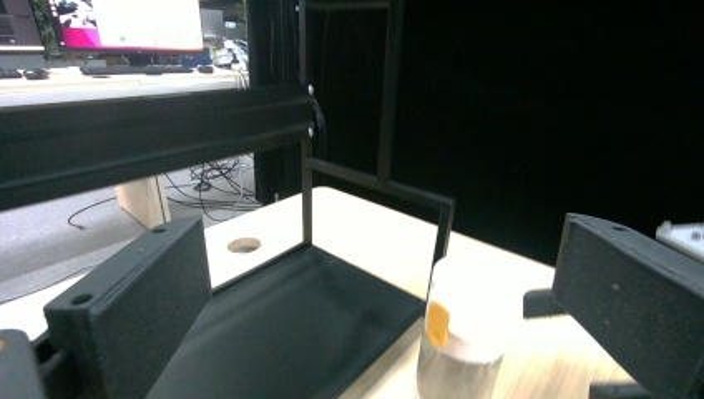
1. Is the surface at <482, 354> or is the surface at <404, 334> the farther one from the camera?
The surface at <404, 334>
2. Can you tell how far the surface at <407, 341> is from the camera? Roughly is fine.
37 centimetres
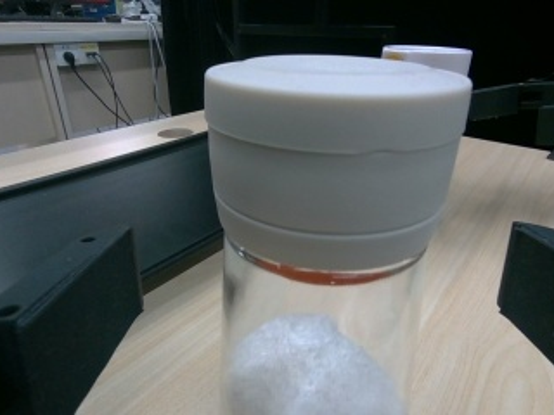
3. Is the surface at <476, 172> or is the surface at <502, 237> the farther one from the camera?
The surface at <476, 172>
4. Can you tell how far the surface at <137, 35> is from the camera? Roughly is fine.
169 centimetres
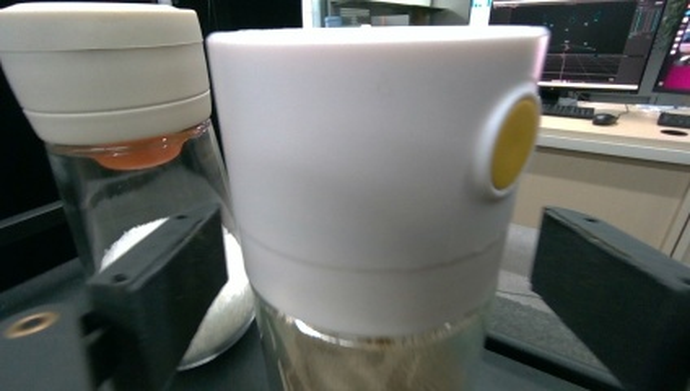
5. Is the surface at <601, 166> or is the surface at <521, 227> the farther one from the camera?
The surface at <521, 227>
6. Can you tell how far the surface at <679, 227> is from the camera? Roughly is fine.
119 centimetres
